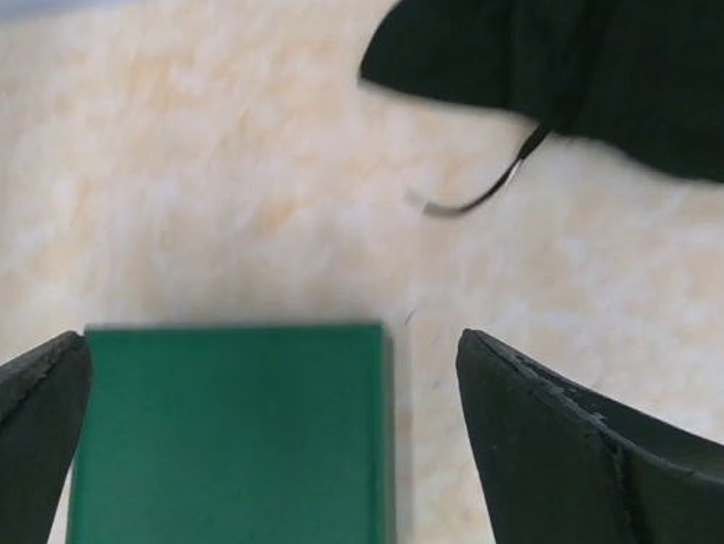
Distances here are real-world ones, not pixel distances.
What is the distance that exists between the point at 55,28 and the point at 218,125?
241 mm

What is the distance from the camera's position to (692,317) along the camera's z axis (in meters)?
0.487

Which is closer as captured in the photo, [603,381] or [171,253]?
[603,381]

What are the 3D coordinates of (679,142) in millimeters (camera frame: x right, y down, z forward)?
(222, -91, 463)

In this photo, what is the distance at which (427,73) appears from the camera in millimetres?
545

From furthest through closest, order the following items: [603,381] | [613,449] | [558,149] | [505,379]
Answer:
[558,149], [603,381], [505,379], [613,449]

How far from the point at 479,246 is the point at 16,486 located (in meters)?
0.450

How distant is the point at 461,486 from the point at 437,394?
0.070 metres

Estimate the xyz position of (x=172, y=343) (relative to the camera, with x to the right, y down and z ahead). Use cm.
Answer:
(-13.9, 5.2, 44.7)

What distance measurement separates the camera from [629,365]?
48.5cm

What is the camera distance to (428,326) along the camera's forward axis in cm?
51.0

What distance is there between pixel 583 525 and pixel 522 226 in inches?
17.39

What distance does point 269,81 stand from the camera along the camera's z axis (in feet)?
1.913

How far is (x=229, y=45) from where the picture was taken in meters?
0.598

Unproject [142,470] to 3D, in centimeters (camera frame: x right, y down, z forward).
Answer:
(-15.5, 14.0, 42.8)

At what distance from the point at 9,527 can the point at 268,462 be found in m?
0.330

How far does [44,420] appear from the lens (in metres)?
0.112

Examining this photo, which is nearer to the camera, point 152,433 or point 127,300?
point 152,433

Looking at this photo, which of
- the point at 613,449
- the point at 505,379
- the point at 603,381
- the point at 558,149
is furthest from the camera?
the point at 558,149

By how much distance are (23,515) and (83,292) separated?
0.503m

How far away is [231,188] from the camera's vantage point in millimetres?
564

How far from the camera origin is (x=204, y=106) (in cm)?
58.8
